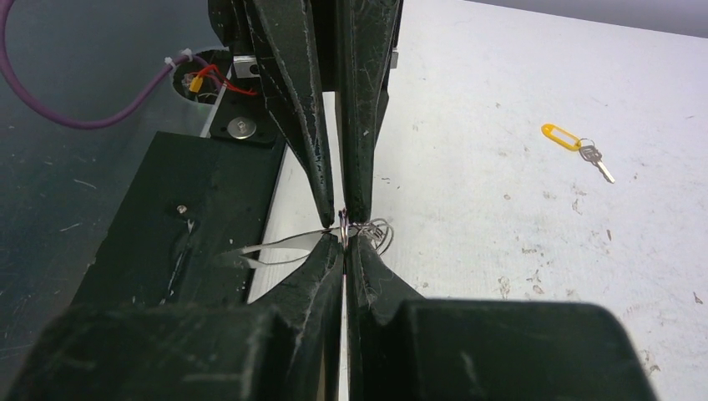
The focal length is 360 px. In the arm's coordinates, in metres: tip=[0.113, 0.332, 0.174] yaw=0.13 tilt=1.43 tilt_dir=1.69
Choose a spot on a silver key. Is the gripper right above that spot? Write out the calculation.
Silver key: pixel (591, 154)
Going straight down, the gripper lands at: (344, 244)
Error right in the picture ≈ 0.306 m
Error up in the picture ≈ 0.208 m
Picture right, in the arm's axes = (cos(yaw), sin(yaw)) = (cos(0.13), sin(0.13)) = (0.992, 0.130)
Picture up, in the arm's axes = (-sin(yaw), cos(yaw)) = (-0.130, 0.992)
Move = error right × picture right + error up × picture up = 0.306 × (0.992, 0.130) + 0.208 × (-0.130, 0.992) = (0.277, 0.246) m
New position = tip + move = (0.113, 0.332) + (0.277, 0.246) = (0.390, 0.578) m
Length of the move = √(0.277² + 0.246²) = 0.370 m
Lined up (within 0.02 m)? 0.370 ≥ 0.02, so no
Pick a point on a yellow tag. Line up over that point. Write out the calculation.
Yellow tag: pixel (552, 131)
Going straight down, the gripper lands at: (344, 244)
Error right in the picture ≈ 0.266 m
Error up in the picture ≈ 0.240 m
Picture right, in the arm's axes = (cos(yaw), sin(yaw)) = (cos(0.13), sin(0.13)) = (0.992, 0.130)
Picture up, in the arm's axes = (-sin(yaw), cos(yaw)) = (-0.130, 0.992)
Move = error right × picture right + error up × picture up = 0.266 × (0.992, 0.130) + 0.240 × (-0.130, 0.992) = (0.233, 0.273) m
New position = tip + move = (0.113, 0.332) + (0.233, 0.273) = (0.346, 0.605) m
Length of the move = √(0.233² + 0.273²) = 0.359 m
Lined up before moving (within 0.02 m)? 0.359 ≥ 0.02, so no
